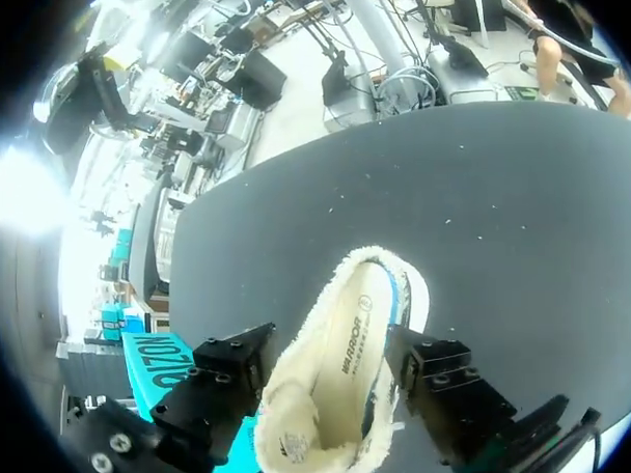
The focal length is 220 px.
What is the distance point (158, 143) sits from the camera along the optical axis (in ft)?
7.073

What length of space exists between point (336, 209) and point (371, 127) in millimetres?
107

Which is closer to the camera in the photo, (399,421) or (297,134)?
(399,421)

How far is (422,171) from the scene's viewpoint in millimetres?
182

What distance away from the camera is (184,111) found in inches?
58.01

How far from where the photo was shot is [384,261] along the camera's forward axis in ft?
0.460

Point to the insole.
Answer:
[355,330]

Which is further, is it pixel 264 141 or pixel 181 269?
pixel 264 141

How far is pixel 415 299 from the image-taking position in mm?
154

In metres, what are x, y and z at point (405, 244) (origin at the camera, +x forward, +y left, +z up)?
(0.178, -0.077, -0.006)

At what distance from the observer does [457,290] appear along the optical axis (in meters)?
0.144

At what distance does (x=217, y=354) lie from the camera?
0.069m

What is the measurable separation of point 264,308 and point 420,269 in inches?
7.41

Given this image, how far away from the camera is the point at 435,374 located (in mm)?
60

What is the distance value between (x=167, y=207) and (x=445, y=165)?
4.251ft

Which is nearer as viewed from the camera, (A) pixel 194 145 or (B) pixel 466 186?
(B) pixel 466 186

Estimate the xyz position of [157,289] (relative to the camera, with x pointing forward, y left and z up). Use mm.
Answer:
(905, 836, -264)

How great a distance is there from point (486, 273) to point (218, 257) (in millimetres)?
366
